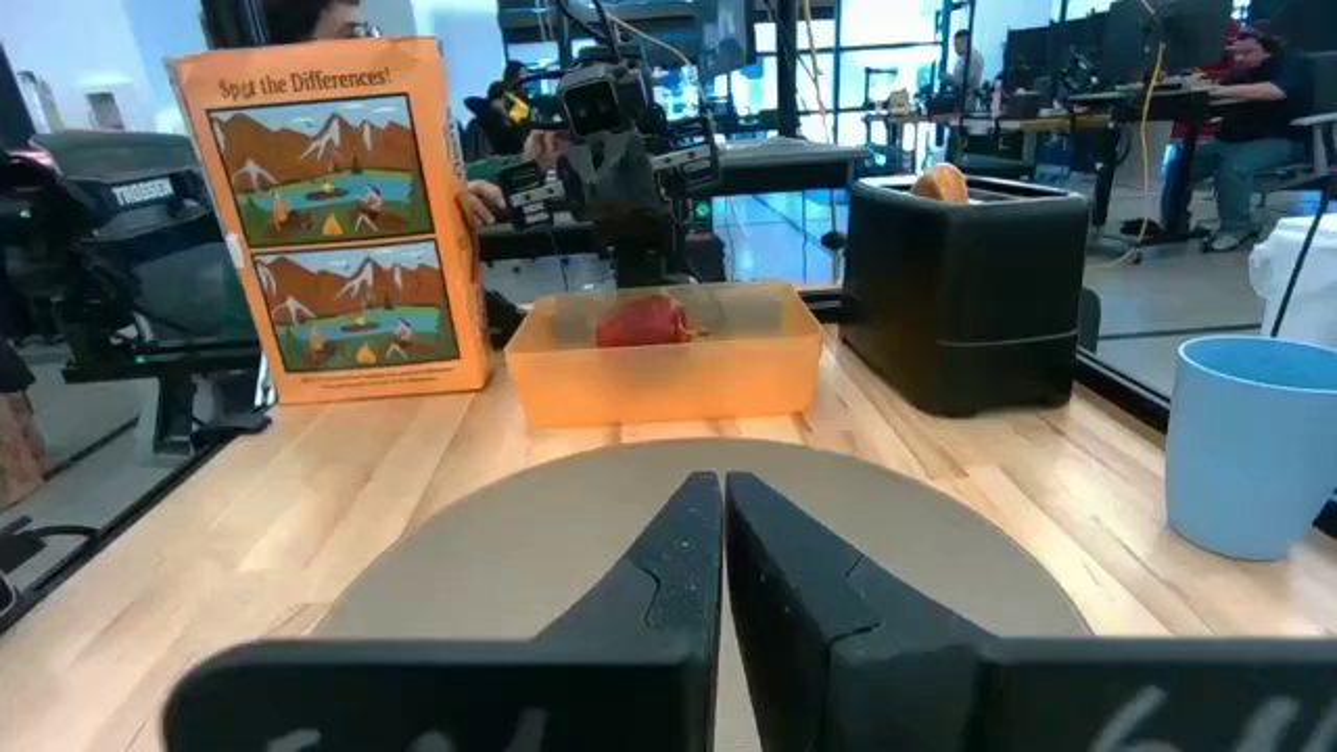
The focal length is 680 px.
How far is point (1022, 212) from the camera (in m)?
0.475
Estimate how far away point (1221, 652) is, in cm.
3.5
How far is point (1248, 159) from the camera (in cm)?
372.6
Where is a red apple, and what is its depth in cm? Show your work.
Position in the image: (646, 324)
Endpoints: (599, 323), (686, 317)
Apparent size = √((686 - 599)² + (323 - 317)²) = 87 px
Actual size ≈ 8.2 cm
Depth = focal length · actual size / apparent size = 680 · 8.2 / 87 = 64.1 cm
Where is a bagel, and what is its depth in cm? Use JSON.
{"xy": [945, 186], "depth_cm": 54.5}
